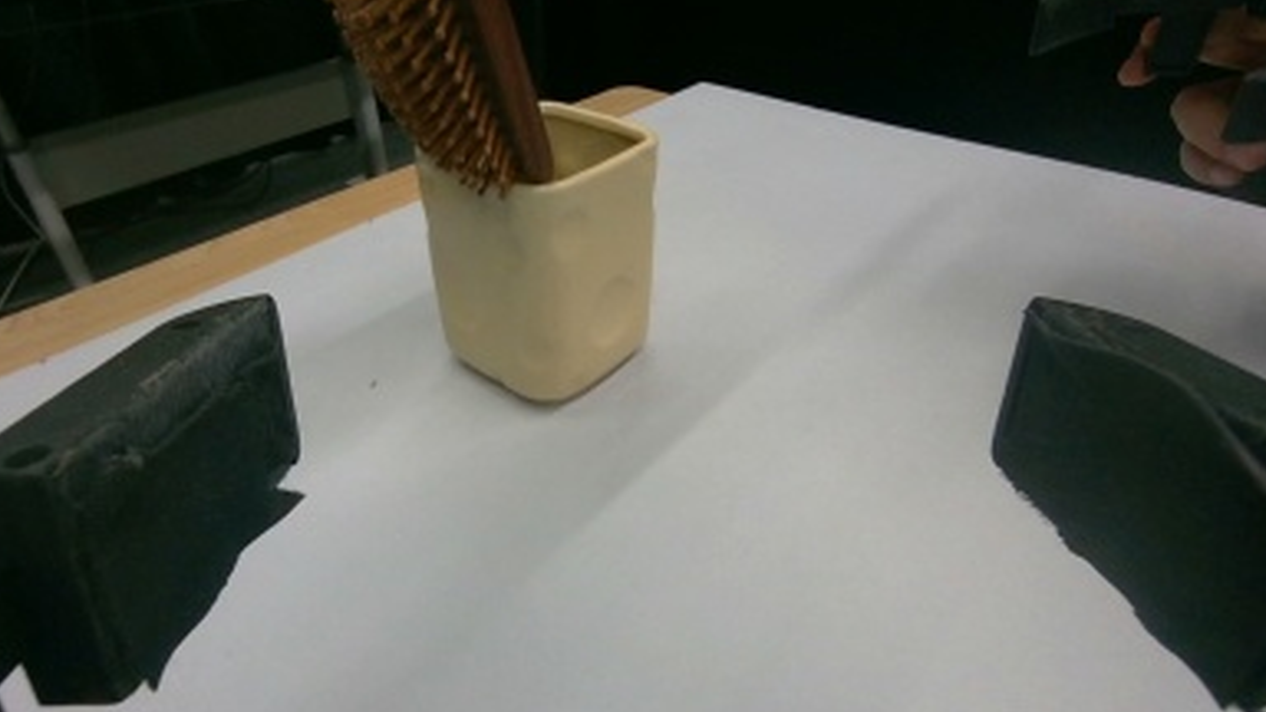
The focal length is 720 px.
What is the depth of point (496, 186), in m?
0.26
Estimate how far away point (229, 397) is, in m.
0.07
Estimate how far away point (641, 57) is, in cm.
137.2
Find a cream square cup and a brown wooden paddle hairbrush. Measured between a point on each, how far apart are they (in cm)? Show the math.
Cream square cup: pixel (539, 248), depth ~ 27.4 cm
Brown wooden paddle hairbrush: pixel (420, 8), depth ~ 21.3 cm
Offset in the image plane ~ 7.1 cm
Depth offset = 27.4 - 21.3 = 6.1 cm
Distance = sqrt(offset in the image plane**2 + depth offset**2) = sqrt(7.1**2 + 6.1**2) = 9.4 cm
